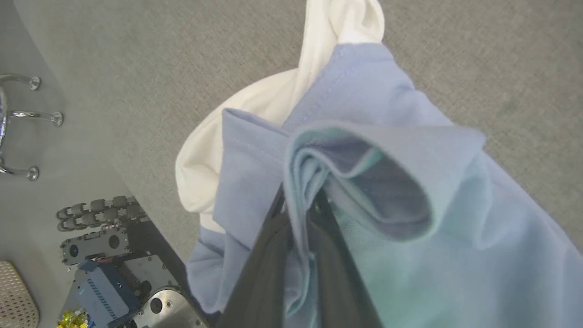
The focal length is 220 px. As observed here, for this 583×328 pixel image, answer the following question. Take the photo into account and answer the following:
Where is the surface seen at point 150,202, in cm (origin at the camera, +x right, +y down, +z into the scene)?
(-11.6, 3.3, 18.2)

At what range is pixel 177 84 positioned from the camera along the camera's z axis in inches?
6.65

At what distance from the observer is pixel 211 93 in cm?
16.1

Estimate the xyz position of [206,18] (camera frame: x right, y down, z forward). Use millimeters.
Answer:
(-64, -107, 165)

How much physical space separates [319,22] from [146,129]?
0.501 ft

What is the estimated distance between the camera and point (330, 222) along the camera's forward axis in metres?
0.079

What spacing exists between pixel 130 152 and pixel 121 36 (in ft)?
0.327

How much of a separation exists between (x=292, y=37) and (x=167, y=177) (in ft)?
0.451

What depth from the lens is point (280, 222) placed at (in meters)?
0.076

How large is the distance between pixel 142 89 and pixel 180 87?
0.038 m

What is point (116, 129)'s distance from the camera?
190 mm

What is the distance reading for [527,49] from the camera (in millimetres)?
121

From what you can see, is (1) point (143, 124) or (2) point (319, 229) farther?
(1) point (143, 124)

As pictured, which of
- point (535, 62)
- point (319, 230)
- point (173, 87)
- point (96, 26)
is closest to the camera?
point (319, 230)

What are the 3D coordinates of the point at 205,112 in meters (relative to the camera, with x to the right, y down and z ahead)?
(-0.062, -0.036, 0.162)

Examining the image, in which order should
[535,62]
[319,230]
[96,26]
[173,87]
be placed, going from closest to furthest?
[319,230]
[535,62]
[173,87]
[96,26]

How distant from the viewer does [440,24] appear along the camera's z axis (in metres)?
0.131

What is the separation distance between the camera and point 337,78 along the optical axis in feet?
0.356

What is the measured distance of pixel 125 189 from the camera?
0.195m

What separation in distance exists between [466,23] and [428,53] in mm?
28

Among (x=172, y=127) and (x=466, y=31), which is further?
(x=172, y=127)

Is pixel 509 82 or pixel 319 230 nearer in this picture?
pixel 319 230

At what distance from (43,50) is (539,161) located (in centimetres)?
42.3
